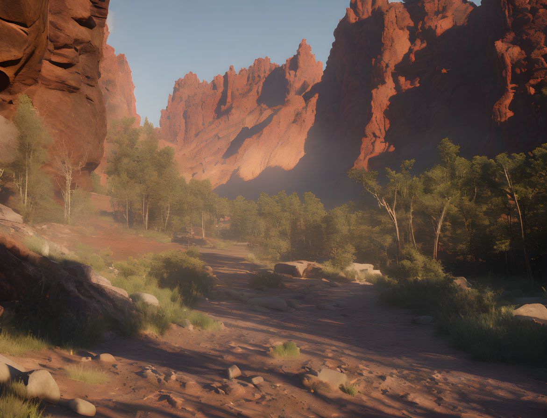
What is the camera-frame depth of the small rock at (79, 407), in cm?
295.5
